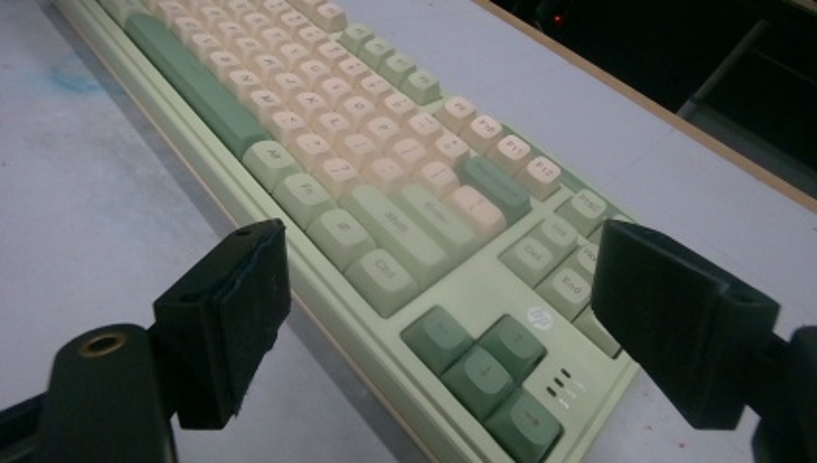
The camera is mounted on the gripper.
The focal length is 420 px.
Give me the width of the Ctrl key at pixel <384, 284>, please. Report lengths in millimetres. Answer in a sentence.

The Ctrl key at pixel <384, 284> has a width of 22 millimetres.

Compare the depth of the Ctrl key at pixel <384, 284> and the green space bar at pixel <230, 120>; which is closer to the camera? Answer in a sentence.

Checking the Ctrl key at pixel <384, 284> against the green space bar at pixel <230, 120>, the one with less depth is the Ctrl key.

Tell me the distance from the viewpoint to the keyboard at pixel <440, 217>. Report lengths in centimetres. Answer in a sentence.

The keyboard at pixel <440, 217> appears at a camera distance of 17.3 centimetres.

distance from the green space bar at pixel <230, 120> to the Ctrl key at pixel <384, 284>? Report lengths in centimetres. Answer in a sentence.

The Euclidean distance from the green space bar at pixel <230, 120> to the Ctrl key at pixel <384, 284> measures 10.3 centimetres.

